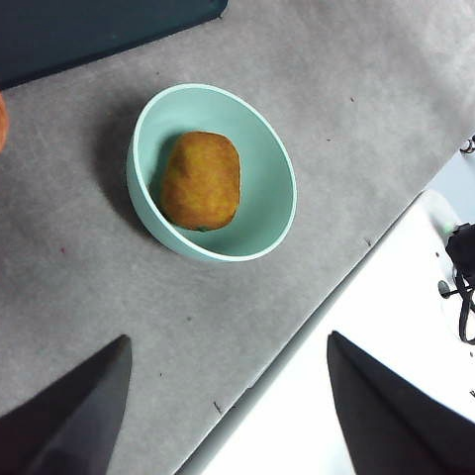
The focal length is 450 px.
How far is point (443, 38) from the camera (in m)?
0.65
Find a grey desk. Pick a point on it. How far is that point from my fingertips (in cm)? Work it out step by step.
Where the fingertips would meet: pixel (234, 346), depth ≈ 12.3 cm
Grey desk: pixel (56, 298), depth ≈ 26.2 cm
Forward = object depth − fingertip depth = 26.2 − 12.3 = 13.9 cm
Right of the fingertips ≈ -10.2 cm
Down from the fingertips ≈ 0.5 cm
Straight-line distance = √(forward² + right² + down²) = √(13.9² + (-10.2)² + 0.5²) = 17.2 cm
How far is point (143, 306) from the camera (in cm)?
29.0
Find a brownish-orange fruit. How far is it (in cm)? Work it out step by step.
Location: (201, 180)
Edges: (200, 131), (200, 230)
Apparent size = 230 − 131 = 99 px
Real size ≈ 6.8 cm
Distance from the camera = focal length × real size / apparent size = 450 × 6.8 / 99 = 30.9 cm
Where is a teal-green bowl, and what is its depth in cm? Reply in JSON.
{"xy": [268, 168], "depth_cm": 33.4}
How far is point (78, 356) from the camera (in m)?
0.26
